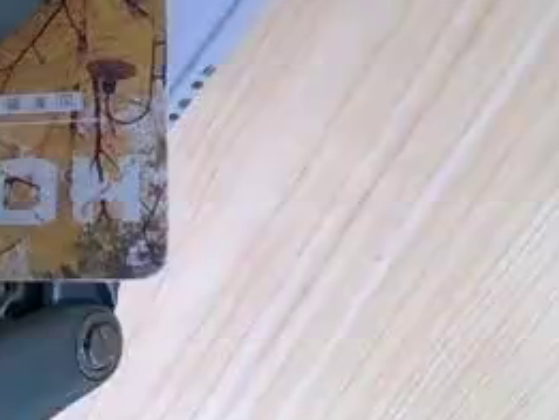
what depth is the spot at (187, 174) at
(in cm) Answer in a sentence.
The spot at (187, 174) has a depth from the camera of 21.7 cm.

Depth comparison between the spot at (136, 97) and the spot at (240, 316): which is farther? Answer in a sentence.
As for the spot at (136, 97) and the spot at (240, 316), the farther away is the spot at (240, 316).

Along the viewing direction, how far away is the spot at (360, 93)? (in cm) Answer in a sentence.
The spot at (360, 93) lies at roughly 22.6 cm from the camera.

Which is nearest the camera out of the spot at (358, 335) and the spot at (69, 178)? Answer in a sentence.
Of the spot at (358, 335) and the spot at (69, 178), the lower depth value goes to the spot at (69, 178).

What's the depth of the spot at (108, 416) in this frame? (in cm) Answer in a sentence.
The camera is separated from the spot at (108, 416) by 25.0 cm.

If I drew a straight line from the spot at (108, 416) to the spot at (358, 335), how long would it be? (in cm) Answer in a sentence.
The distance separating the spot at (108, 416) and the spot at (358, 335) is roughly 7.3 cm.

